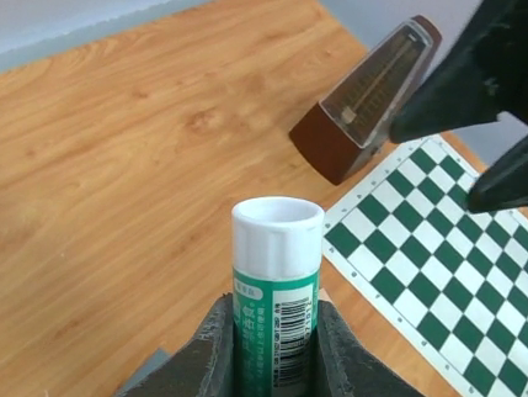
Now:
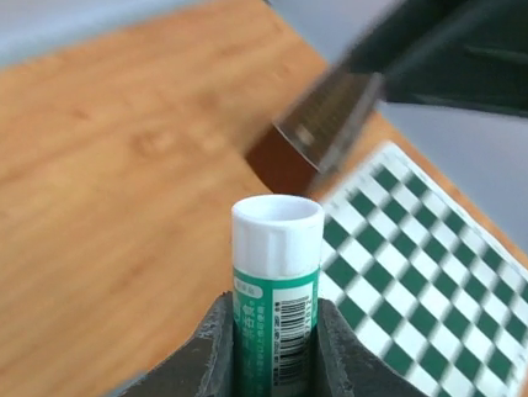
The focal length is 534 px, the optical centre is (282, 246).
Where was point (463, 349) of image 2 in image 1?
[496, 322]
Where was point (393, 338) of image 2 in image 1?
[430, 310]
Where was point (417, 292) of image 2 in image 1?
[453, 268]
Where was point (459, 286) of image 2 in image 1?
[492, 263]
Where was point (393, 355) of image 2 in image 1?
[430, 327]
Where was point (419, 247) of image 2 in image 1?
[454, 225]
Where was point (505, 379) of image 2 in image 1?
out of view
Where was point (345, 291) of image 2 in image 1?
[385, 265]
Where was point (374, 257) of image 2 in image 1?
[413, 233]
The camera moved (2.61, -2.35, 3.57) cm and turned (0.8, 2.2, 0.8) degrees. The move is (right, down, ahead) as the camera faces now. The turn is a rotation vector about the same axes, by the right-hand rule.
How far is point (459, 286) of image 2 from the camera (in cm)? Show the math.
Same point in image 1: (492, 263)
Lens distortion: small
Without the rotation = (492, 263) rotated by (-0.8, -2.2, -0.8) degrees = (469, 267)
Parallax in y = 267 − 286 = -19 px
Pixels from centre = 267 − 246 = 21 px
Depth = (focal length × move down − pixels from centre × move ahead) / parallax = (534 × (-2.35) − 21 × 3.57) / (-19) = (-1254.9 − 74.97) / (-19) = -1329.87 / (-19) = 70.0 cm
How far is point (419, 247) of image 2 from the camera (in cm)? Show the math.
Same point in image 1: (454, 225)
Lens distortion: small
Without the rotation = (454, 225) rotated by (-0.8, -2.2, -0.8) degrees = (431, 230)
Parallax in y = 230 − 247 = -17 px
Pixels from centre = 230 − 246 = -16 px
Depth = (focal length × move down − pixels from centre × move ahead) / parallax = (534 × (-2.35) − (-16) × 3.57) / (-17) = (-1254.9 − (-57.12)) / (-17) = -1197.78 / (-17) = 70.5 cm
